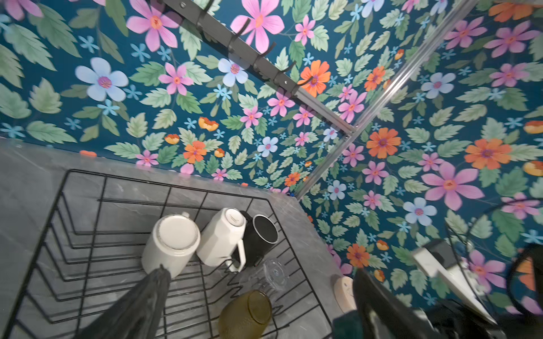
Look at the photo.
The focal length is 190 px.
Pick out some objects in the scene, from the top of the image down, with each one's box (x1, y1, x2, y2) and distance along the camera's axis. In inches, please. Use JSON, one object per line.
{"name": "black hook rail", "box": [163, 0, 356, 134], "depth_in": 14.7}
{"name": "black wire dish rack", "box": [3, 169, 331, 339], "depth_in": 14.0}
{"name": "white mug", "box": [197, 208, 246, 272], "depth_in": 15.1}
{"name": "black mug", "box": [232, 211, 279, 267], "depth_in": 17.3}
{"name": "white mug", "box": [141, 212, 201, 279], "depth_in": 13.0}
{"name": "clear drinking glass", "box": [240, 258, 289, 299], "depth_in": 15.0}
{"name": "amber glass cup", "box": [218, 290, 272, 339], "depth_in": 11.6}

